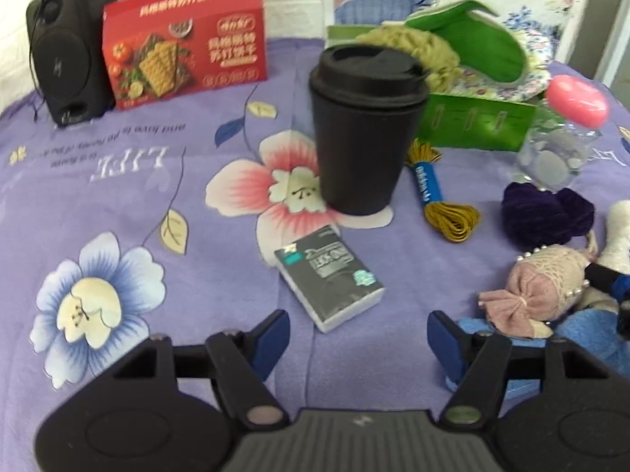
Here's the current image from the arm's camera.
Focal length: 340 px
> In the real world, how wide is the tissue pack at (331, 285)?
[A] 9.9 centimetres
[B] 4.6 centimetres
[B]
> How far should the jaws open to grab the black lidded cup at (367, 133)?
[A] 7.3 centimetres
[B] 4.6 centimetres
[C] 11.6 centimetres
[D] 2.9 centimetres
[A]
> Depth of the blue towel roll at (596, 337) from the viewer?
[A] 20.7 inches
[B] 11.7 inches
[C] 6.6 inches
[C]
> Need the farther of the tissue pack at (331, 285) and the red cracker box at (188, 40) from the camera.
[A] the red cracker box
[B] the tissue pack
[A]
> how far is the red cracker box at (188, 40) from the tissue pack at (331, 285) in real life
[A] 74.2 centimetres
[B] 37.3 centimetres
[B]
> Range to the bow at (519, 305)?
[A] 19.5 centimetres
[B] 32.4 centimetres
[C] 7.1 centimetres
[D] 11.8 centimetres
[A]
